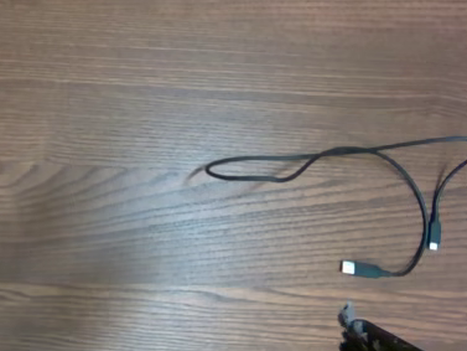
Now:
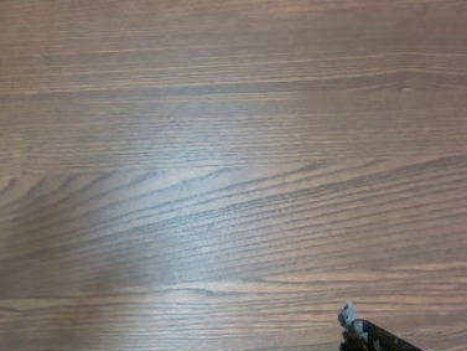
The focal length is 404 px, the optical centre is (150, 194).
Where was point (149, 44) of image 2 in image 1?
[183, 44]
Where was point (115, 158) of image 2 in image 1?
[139, 154]
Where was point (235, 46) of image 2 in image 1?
[268, 55]
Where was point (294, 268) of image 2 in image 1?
[304, 282]
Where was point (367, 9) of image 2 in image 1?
[402, 31]
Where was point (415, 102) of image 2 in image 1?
[441, 128]
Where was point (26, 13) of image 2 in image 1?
[64, 1]
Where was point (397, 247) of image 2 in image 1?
[409, 271]
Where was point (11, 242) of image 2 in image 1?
[28, 227]
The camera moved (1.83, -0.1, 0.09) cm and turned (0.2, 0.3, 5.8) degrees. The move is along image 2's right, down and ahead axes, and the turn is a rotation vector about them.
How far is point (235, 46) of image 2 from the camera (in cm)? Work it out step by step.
Same point in image 1: (268, 55)
Lens distortion: small
Corrected for the turn = (268, 55) rotated by (-0.2, -0.3, -5.8) degrees = (251, 46)
Parallax in x = 251 - 235 = 16 px
Pixels from centre = 251 - 150 = 101 px
Depth = (focal length · move right - pixels from centre · move ahead) / parallax = (404 · 1.83 - 101 · 0.09) / 16 = (739.32 - 9.09) / 16 = 730.23 / 16 = 45.6 cm
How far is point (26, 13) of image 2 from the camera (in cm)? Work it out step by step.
Same point in image 1: (64, 1)
Lens distortion: small
Corrected for the turn = (64, 1) rotated by (-0.2, -0.3, -5.8) degrees = (43, 12)
Parallax in x = 43 - 26 = 17 px
Pixels from centre = 43 - 150 = -107 px
Depth = (focal length · move right - pixels from centre · move ahead) / parallax = (404 · 1.83 - (-107) · 0.09) / 17 = (739.32 - (-9.63)) / 17 = 748.95 / 17 = 44.1 cm
